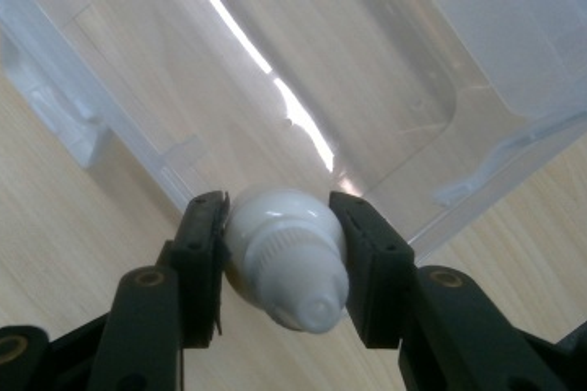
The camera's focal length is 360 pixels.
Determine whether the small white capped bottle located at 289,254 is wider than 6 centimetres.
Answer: No.
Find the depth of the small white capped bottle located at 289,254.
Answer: Approximately 7.3 centimetres.
